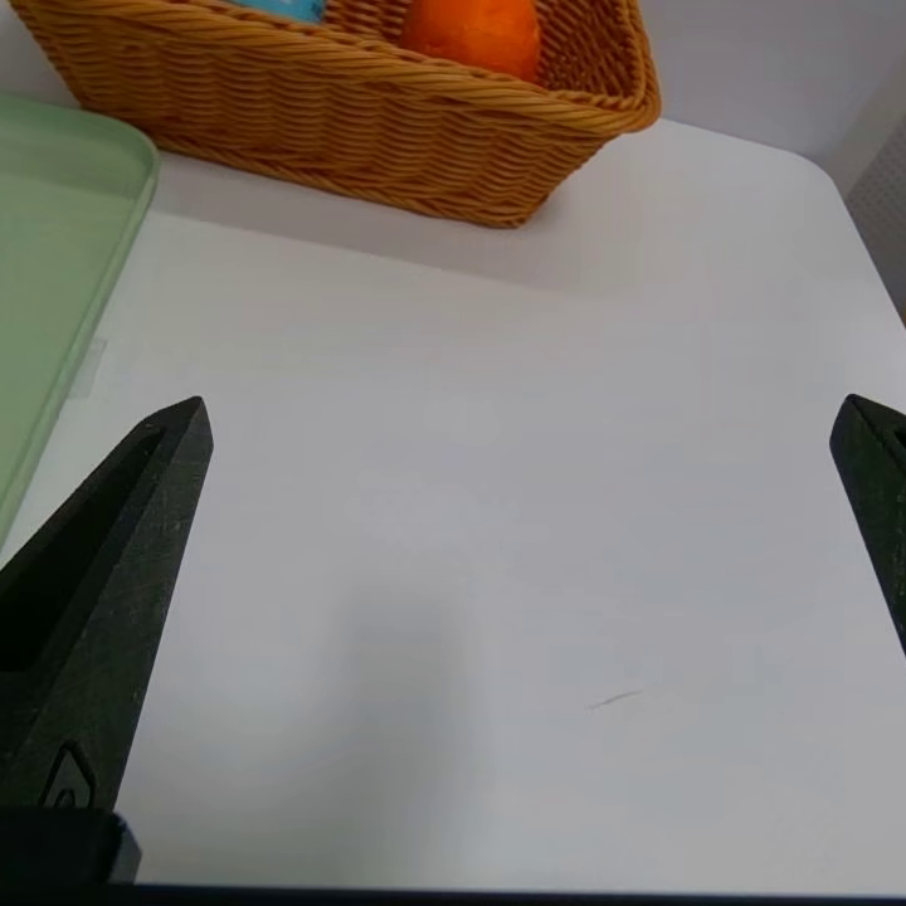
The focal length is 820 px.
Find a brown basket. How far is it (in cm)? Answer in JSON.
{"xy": [298, 102], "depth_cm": 35.6}
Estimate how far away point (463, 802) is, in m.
0.238
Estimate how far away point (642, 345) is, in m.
0.397
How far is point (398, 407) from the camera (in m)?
0.331
